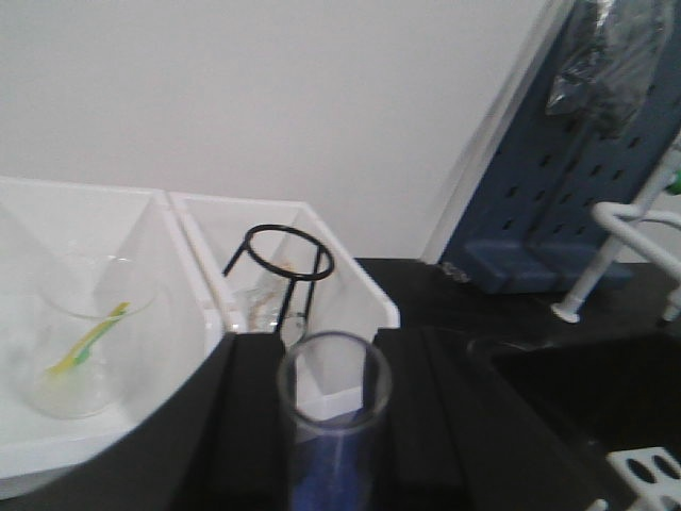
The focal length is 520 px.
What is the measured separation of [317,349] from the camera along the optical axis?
0.115 m

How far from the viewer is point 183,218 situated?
1.494 ft

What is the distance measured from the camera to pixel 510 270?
770mm

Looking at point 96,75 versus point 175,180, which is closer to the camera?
point 96,75

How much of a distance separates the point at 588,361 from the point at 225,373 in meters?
0.797

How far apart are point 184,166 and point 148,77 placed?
0.100 m

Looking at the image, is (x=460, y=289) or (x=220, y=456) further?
(x=460, y=289)

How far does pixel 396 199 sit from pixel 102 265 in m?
0.403

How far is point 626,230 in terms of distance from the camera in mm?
633

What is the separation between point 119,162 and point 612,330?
75.7 centimetres

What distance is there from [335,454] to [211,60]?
0.474 meters

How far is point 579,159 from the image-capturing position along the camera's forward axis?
0.819m

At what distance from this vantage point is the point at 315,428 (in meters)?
0.089

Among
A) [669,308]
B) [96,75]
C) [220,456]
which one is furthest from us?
[669,308]

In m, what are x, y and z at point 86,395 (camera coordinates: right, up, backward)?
(-0.175, -0.118, -0.385)

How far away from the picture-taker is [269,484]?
0.233ft

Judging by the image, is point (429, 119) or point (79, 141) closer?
point (79, 141)

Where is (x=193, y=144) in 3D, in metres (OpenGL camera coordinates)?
(-0.138, 0.091, -0.541)

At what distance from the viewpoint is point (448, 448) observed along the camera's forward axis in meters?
0.080

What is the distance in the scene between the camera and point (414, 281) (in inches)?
29.40

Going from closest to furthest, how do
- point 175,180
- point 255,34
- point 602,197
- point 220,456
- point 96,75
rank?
point 220,456, point 96,75, point 255,34, point 175,180, point 602,197

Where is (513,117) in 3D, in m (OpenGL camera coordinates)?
(0.253, 0.157, -0.717)

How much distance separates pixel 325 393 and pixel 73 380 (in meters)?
0.317
